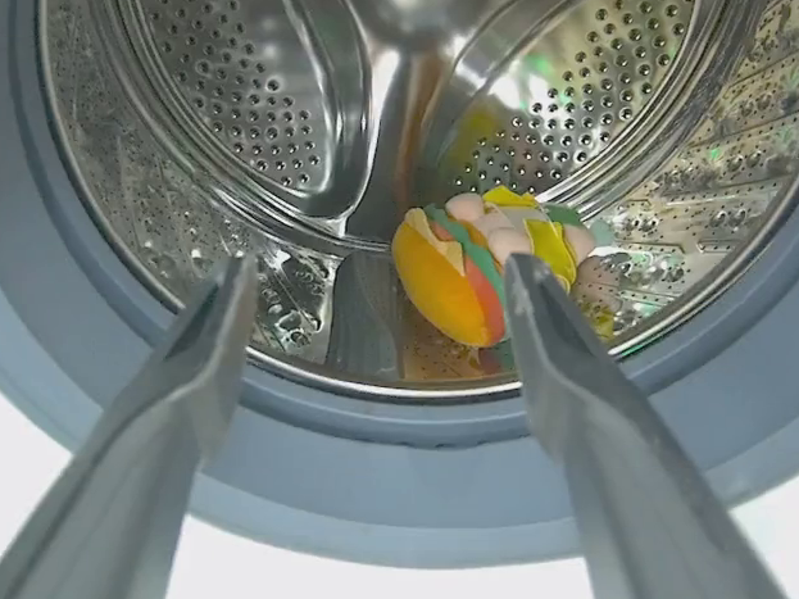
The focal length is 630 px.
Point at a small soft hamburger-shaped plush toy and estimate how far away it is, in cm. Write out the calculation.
Location: (455, 241)
Endpoints: (414, 305), (546, 205)
Apparent span = √((546 − 414)² + (305 − 205)²) = 166 px
True span ≈ 14.3 cm
Depth = focal length × true span ÷ apparent span = 630 × 14.3 ÷ 166 = 54.3 cm
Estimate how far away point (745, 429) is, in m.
0.227
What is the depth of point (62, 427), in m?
0.229
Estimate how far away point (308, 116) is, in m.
0.577
